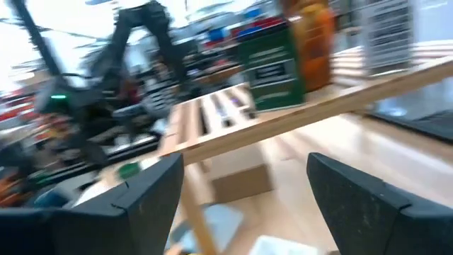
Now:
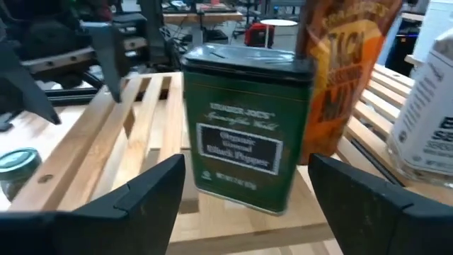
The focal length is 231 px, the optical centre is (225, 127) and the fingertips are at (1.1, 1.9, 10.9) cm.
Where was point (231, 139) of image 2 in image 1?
[265, 70]
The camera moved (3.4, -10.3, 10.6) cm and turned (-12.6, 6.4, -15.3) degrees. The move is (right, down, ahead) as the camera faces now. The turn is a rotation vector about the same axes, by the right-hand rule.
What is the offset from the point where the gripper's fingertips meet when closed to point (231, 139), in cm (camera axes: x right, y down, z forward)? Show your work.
Match in image 1: (265, 70)
Lens distortion: small
Corrected for the turn = (265, 70) rotated by (12.6, -6.4, 15.3) degrees = (262, 25)
Disparity in y = 25 - 139 = -114 px
Pixels from centre = 25 - 127 = -102 px
Depth = (focal length * move down - pixels from centre * move ahead) / disparity = (231 * (-10.3) - (-102) * 10.6) / (-114) = (-2379.3 - (-1081.2)) / (-114) = -1298.1 / (-114) = 11.4 cm
Right of the camera = (x - centre x) * depth / focal length = (231 - 225) * 11.4 / 231 = 0.3 cm
Down from the camera = (y - centre y) * depth / focal length = (139 - 127) * 11.4 / 231 = 0.6 cm
From the fingertips = (right, down, depth) - fingertips = (0.3, 0.6, 11.4) - (1.1, 1.9, 10.9) = (-0.8, -1.3, 0.5) cm
Between the fingers? maybe
